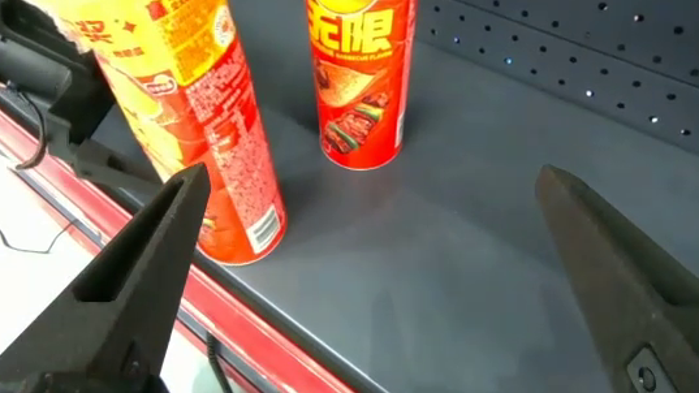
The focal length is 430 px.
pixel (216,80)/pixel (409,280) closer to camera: pixel (216,80)
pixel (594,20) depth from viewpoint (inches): 12.1
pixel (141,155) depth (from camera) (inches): 13.0
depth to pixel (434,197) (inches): 11.9
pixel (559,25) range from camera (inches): 12.7
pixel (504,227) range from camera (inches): 11.4
